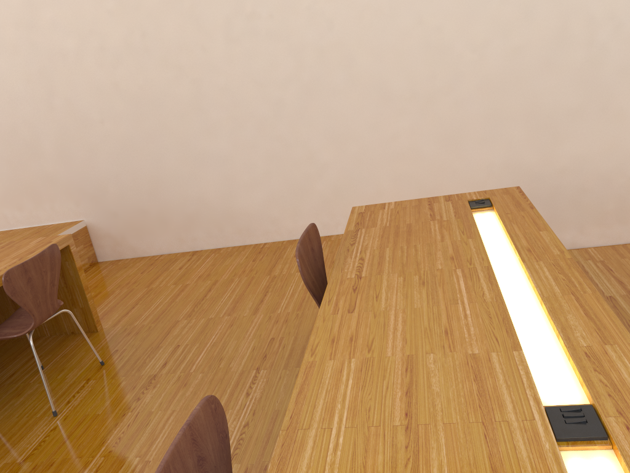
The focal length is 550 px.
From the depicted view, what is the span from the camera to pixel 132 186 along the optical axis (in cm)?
430

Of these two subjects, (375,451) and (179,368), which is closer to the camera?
(375,451)

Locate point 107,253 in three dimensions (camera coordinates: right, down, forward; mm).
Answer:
(-1725, 141, 4545)

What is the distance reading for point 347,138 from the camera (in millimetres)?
3905

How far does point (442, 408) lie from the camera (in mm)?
1101

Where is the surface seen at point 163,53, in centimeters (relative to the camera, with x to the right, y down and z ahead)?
(-109, -131, 391)

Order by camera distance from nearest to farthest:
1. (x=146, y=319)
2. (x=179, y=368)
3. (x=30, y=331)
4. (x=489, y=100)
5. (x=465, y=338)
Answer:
(x=465, y=338) → (x=30, y=331) → (x=179, y=368) → (x=146, y=319) → (x=489, y=100)

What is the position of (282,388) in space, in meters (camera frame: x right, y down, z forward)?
(-0.14, 0.65, 2.34)

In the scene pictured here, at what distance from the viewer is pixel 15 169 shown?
441 centimetres

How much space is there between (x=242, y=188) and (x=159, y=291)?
1004mm

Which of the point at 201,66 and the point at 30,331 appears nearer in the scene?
the point at 30,331

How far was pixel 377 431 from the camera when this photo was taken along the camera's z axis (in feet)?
3.51

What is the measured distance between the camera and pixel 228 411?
2254mm

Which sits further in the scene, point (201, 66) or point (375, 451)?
point (201, 66)

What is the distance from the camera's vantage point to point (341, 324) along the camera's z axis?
59.4 inches

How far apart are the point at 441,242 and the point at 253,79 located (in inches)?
94.5

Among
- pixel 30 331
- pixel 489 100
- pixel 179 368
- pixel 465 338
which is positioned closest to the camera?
pixel 465 338

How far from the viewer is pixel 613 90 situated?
11.6 feet

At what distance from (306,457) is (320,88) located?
314 cm

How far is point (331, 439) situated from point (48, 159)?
4041 mm

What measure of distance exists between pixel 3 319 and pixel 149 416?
157 centimetres

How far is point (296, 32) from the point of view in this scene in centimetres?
372

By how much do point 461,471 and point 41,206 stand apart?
4398 millimetres
